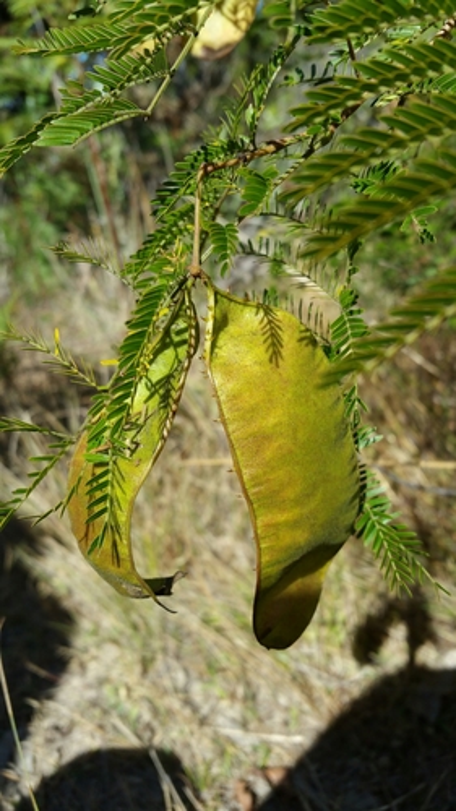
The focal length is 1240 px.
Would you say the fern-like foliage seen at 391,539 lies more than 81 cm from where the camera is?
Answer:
no
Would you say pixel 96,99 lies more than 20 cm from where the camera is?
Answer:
yes
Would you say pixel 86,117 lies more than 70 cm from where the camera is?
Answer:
no
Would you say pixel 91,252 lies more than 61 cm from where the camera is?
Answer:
no
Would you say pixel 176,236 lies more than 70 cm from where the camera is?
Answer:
no
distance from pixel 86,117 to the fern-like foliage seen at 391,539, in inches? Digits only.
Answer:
5.5
